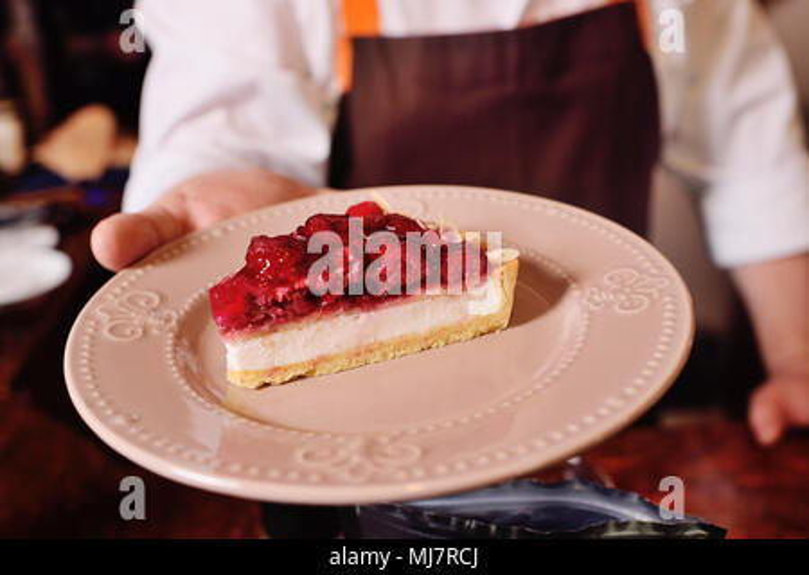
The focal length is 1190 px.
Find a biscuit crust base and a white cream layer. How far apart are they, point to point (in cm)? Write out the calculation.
Biscuit crust base: at (391, 345), depth: about 46.4 cm
White cream layer: at (360, 329), depth: about 46.0 cm
Gap across the image: about 1.3 cm
Depth gap = 46.4 - 46.0 = 0.4 cm
Distance = sqrt(gap across the image^2 + depth gap^2) = sqrt(1.3^2 + 0.4^2) = 1.4 cm
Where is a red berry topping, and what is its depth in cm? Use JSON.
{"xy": [290, 270], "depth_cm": 44.8}
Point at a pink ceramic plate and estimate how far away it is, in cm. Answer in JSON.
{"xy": [389, 406], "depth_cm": 41.9}
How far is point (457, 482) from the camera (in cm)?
36.0
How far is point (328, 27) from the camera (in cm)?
61.0
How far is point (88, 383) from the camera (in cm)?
40.6
